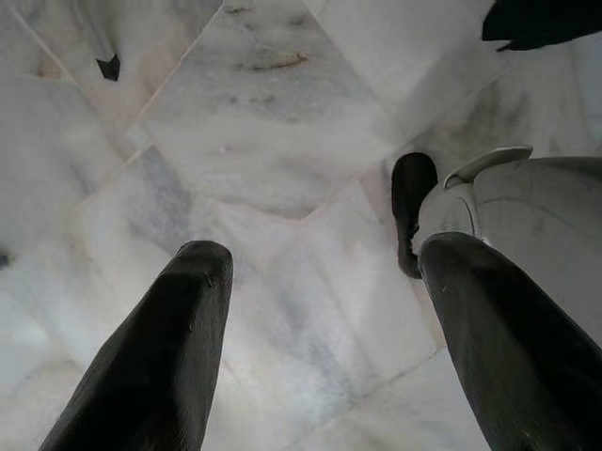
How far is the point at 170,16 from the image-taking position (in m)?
0.58

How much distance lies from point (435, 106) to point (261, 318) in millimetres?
442

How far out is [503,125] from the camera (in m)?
0.58

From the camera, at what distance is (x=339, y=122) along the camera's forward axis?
59.5 cm

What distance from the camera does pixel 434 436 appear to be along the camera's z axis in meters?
0.66

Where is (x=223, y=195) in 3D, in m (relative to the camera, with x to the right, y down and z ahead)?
(-0.129, -0.048, 0.620)

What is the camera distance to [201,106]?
598 millimetres

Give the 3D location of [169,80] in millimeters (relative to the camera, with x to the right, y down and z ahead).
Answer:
(-208, -227, 592)

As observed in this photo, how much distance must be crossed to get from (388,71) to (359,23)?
3.32 inches

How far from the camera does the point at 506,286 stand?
71 millimetres

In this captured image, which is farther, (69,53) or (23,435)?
(23,435)

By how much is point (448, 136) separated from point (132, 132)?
0.50 m

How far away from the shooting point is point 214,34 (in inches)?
22.81

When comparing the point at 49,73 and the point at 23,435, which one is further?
the point at 23,435

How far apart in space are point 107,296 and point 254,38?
19.36 inches

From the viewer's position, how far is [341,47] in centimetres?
57.6

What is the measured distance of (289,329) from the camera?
645mm

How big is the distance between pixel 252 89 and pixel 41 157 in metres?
0.36

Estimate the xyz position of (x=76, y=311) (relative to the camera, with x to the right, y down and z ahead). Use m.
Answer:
(-0.395, 0.150, 0.662)

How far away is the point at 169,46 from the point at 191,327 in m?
0.62
